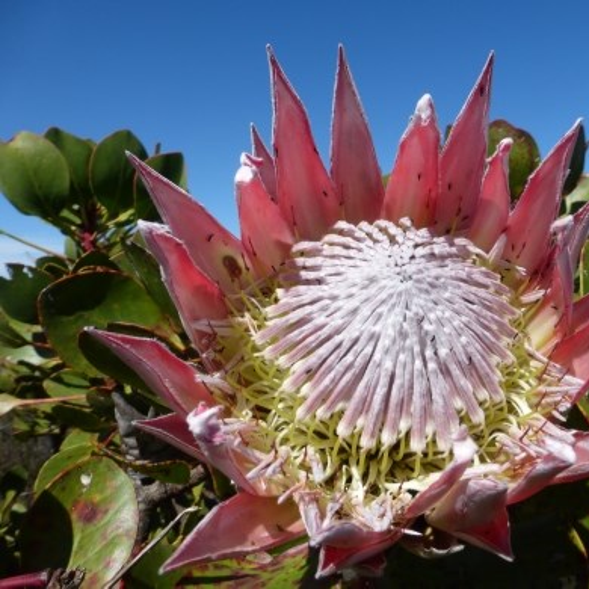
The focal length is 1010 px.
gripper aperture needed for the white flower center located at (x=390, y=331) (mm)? about 83 mm
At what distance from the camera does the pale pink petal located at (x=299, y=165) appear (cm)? about 35.0 cm
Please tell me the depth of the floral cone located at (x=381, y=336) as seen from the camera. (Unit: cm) about 34.4 cm
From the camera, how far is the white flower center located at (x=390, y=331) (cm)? about 34.3 cm
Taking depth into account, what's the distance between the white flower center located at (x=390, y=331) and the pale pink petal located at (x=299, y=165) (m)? about 0.066 m
